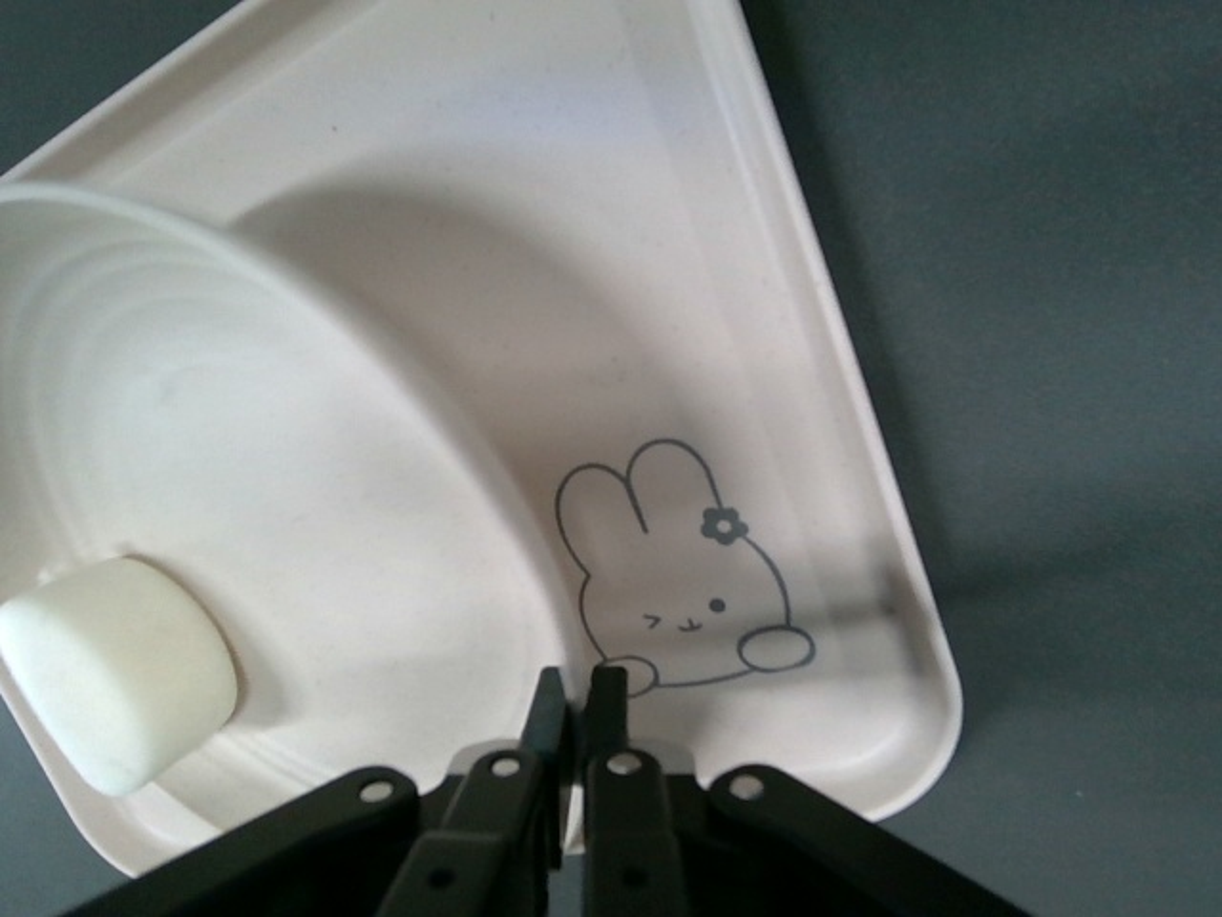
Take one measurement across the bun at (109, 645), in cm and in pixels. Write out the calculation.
Actual span ~ 5.5 cm
Endpoints: (62, 575), (183, 756)
Span in pixels = sqrt((183 - 62)**2 + (756 - 575)**2) = 218 px
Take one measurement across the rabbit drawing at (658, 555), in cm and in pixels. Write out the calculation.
Actual span ~ 5.8 cm
Endpoints: (615, 468), (722, 681)
Span in pixels = sqrt((722 - 615)**2 + (681 - 468)**2) = 238 px
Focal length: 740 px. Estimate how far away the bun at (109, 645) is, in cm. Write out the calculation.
Depth = focal length * actual span / span in pixels = 740 * 5.5 / 218 = 18.7 cm
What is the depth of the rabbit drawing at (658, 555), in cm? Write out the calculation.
Depth = focal length * actual span / span in pixels = 740 * 5.8 / 238 = 18.0 cm
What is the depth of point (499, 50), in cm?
15.3
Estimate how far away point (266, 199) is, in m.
0.178
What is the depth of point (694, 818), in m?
0.112
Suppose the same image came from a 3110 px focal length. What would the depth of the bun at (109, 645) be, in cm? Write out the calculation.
Depth = focal length * actual span / span in pixels = 3110 * 5.5 / 218 = 78.5 cm
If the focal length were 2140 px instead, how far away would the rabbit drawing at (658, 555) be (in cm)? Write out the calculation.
Depth = focal length * actual span / span in pixels = 2140 * 5.8 / 238 = 52.2 cm
